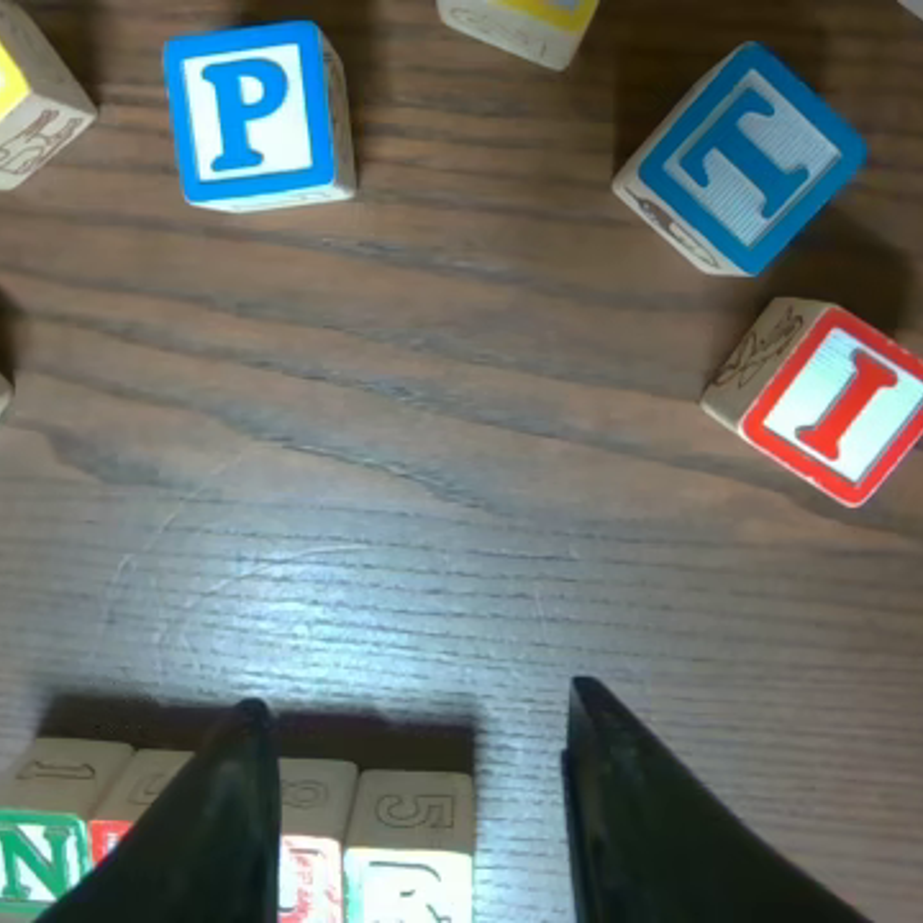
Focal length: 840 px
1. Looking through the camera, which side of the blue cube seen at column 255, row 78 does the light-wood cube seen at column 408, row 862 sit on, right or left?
right
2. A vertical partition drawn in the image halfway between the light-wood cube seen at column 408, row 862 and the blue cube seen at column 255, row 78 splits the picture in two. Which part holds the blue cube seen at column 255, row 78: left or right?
left
